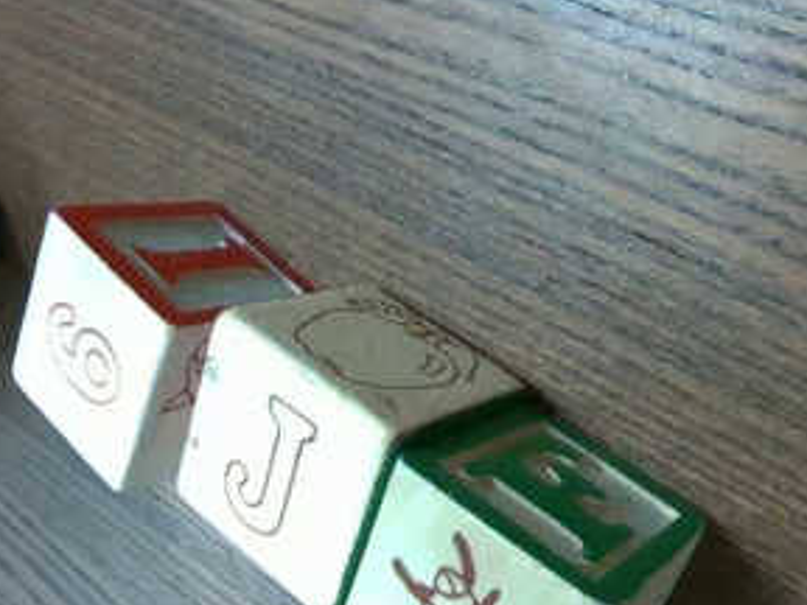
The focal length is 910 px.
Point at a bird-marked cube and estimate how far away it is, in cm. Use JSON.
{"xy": [141, 270], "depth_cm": 12.7}
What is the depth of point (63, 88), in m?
0.17
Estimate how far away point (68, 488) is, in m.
0.19
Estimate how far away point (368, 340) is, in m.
0.12
